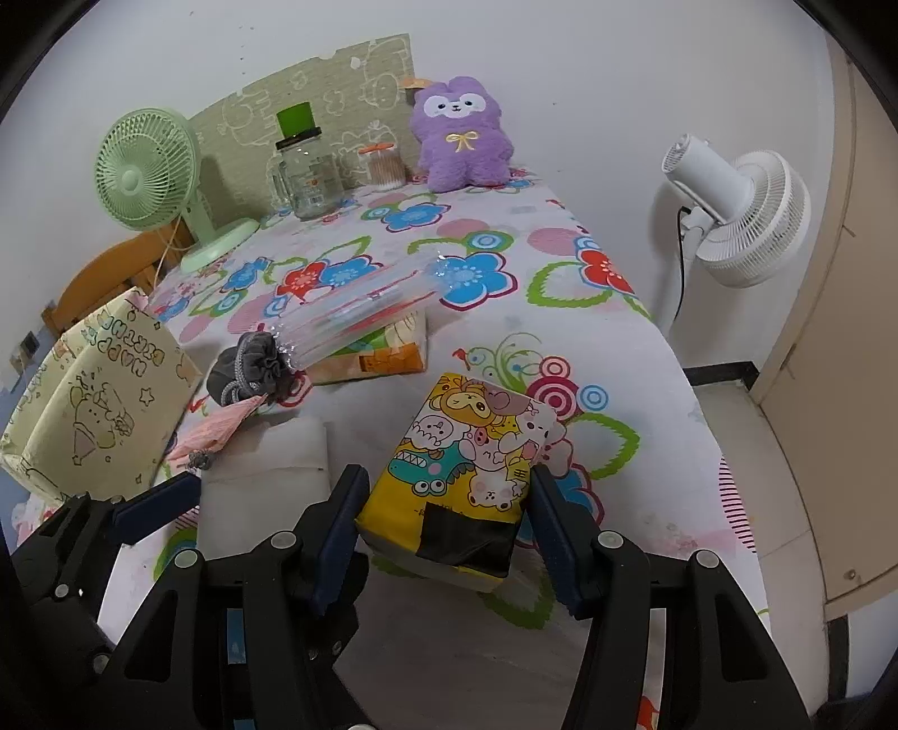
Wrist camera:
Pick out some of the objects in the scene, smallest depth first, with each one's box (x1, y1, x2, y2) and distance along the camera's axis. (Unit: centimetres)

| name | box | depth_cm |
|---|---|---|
| clear plastic tube | [271, 247, 451, 370] | 17.0 |
| purple plush toy | [410, 76, 514, 193] | 37.9 |
| glass mason jar | [276, 127, 343, 220] | 40.7 |
| cotton swab container | [358, 143, 406, 191] | 45.8 |

